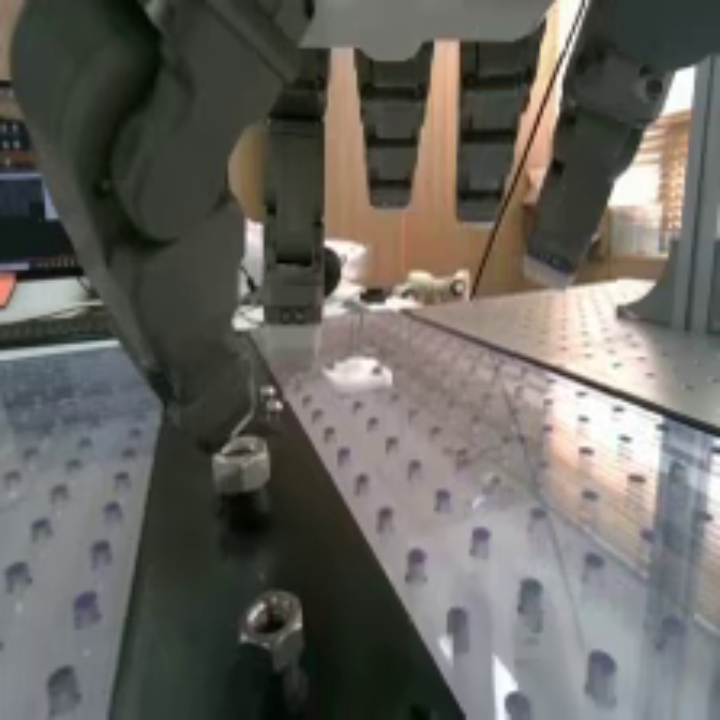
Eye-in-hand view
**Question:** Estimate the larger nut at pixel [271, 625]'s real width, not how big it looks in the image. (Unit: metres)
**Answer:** Approx. 0.013 metres

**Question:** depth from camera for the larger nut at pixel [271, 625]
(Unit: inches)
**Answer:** Approx. 3.7 inches

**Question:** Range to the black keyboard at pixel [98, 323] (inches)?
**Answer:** Approx. 34.5 inches

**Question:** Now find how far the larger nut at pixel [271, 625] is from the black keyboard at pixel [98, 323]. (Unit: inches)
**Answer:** Approx. 37.1 inches

